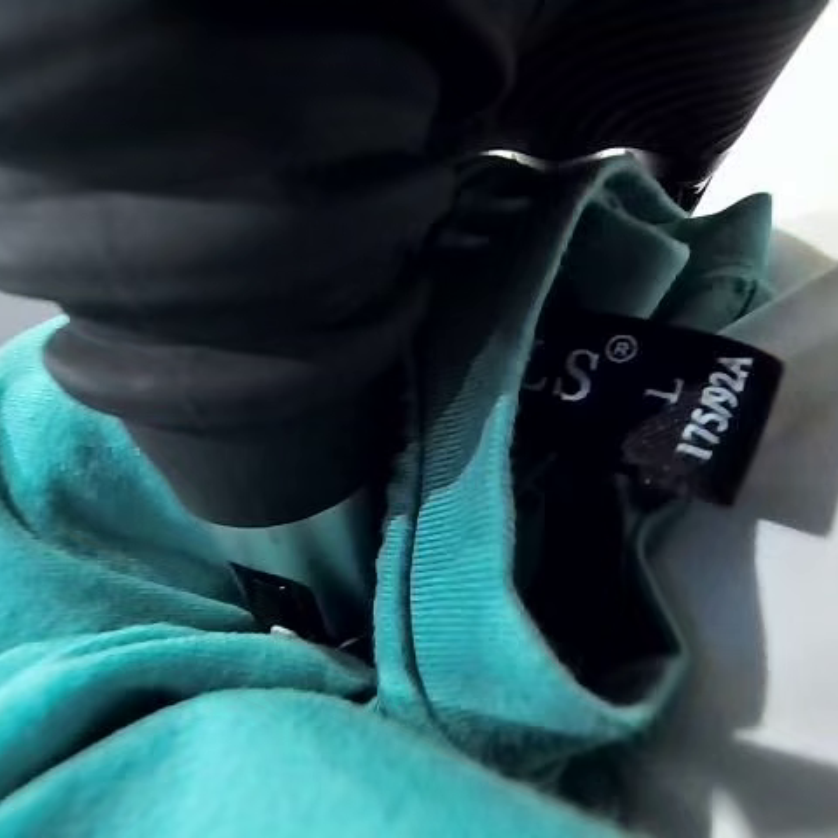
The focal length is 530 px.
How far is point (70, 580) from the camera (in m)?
0.069
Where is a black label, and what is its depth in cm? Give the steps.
Position in the image: (657, 402)
Edge pixels: (620, 470), (668, 326)
Apparent size = sqrt((668 - 620)^2 + (470 - 326)^2) = 152 px
Physical size ≈ 2.1 cm
Depth = focal length * physical size / apparent size = 530 * 2.1 / 152 = 7.3 cm
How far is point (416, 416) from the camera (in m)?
0.065
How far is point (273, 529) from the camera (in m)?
0.072
